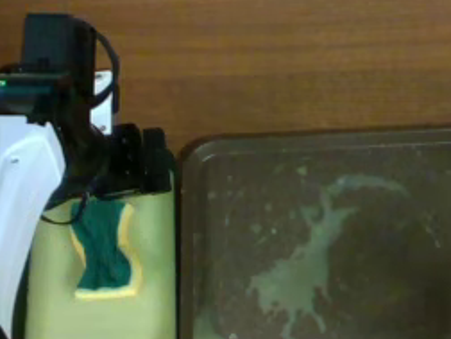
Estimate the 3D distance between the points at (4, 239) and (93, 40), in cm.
25.4
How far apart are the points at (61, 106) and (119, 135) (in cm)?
17.4
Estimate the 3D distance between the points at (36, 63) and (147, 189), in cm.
17.1
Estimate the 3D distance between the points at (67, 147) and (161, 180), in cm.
17.9
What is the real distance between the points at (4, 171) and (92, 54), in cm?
19.3
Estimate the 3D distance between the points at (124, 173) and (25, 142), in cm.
21.2
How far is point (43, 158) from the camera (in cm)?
56.9
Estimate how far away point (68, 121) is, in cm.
60.2
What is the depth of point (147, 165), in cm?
78.9
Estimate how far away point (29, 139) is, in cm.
55.8
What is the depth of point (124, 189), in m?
0.765
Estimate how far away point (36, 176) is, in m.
0.562
